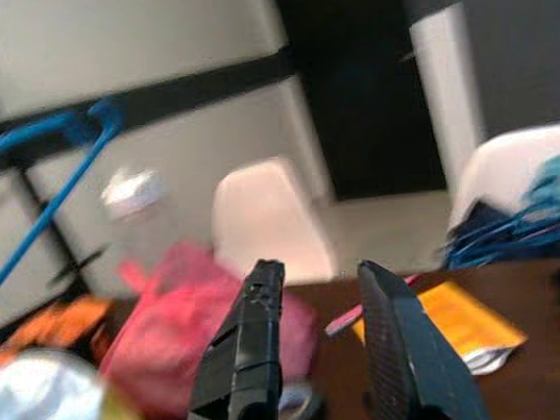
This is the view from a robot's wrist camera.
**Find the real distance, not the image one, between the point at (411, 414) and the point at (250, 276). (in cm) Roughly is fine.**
4 centimetres.

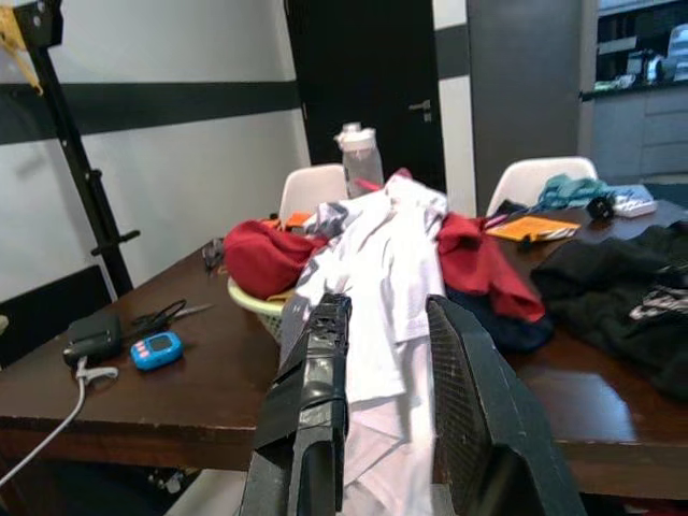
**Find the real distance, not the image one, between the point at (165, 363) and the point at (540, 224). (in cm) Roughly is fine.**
68 centimetres.

